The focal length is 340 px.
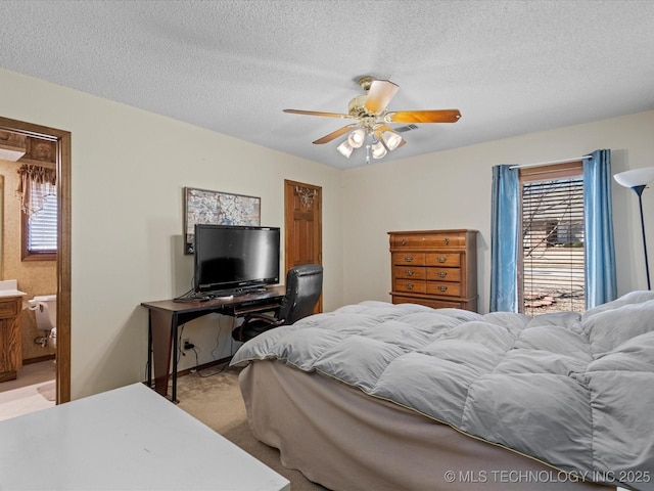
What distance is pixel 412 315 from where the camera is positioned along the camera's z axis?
239cm

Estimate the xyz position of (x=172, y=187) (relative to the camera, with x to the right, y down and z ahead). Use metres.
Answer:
(-1.53, -0.57, 3.37)

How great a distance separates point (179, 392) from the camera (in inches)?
119

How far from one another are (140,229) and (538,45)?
3378 millimetres

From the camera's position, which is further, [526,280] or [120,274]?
[526,280]

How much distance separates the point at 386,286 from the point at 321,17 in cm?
367

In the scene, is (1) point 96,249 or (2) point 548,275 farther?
(2) point 548,275

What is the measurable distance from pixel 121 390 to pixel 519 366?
1.55 m

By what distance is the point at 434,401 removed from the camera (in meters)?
1.35

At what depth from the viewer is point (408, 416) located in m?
1.43

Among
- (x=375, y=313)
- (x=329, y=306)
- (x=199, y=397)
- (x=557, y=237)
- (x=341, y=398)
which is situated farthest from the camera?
(x=329, y=306)

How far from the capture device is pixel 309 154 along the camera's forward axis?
15.0 ft

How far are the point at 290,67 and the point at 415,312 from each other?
6.46ft

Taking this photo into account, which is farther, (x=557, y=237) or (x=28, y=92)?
(x=557, y=237)

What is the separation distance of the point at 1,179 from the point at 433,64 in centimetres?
461

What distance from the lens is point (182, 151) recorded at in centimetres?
344

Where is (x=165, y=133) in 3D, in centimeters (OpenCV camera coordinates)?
(-157, -108, 330)

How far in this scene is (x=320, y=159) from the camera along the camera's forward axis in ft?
15.6

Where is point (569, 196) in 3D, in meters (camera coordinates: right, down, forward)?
(2.60, -0.52, 3.65)

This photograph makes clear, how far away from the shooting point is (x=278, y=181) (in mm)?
4410

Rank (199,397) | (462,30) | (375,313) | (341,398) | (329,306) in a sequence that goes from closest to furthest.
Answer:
1. (341,398)
2. (462,30)
3. (375,313)
4. (199,397)
5. (329,306)

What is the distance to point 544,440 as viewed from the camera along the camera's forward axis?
112cm

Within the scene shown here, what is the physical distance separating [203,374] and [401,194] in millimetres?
3310
